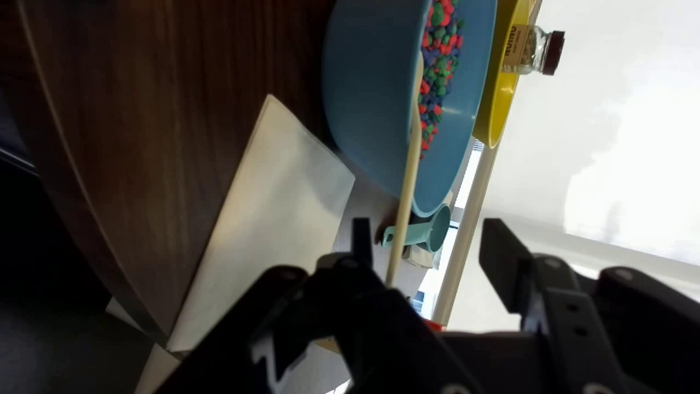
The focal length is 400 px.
distant one of point (x=475, y=372), point (x=146, y=218)	point (x=146, y=218)
nearer the camera, point (x=580, y=52) or point (x=266, y=115)	point (x=266, y=115)
point (x=475, y=372) ↔ point (x=95, y=191) distance	12 cm
more distant of point (x=553, y=307) / point (x=95, y=191)	point (x=95, y=191)
point (x=466, y=61) depth	31 cm
Euclidean distance point (x=553, y=307) to point (x=580, y=52)	122 cm
